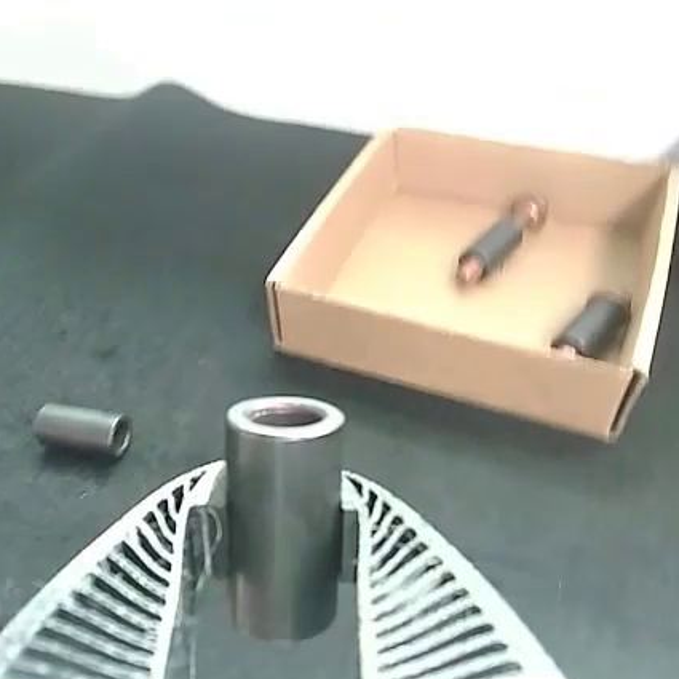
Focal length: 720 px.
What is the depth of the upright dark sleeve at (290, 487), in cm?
12.4
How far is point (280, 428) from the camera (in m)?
0.117
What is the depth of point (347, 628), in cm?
25.0
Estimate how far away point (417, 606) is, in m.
0.097
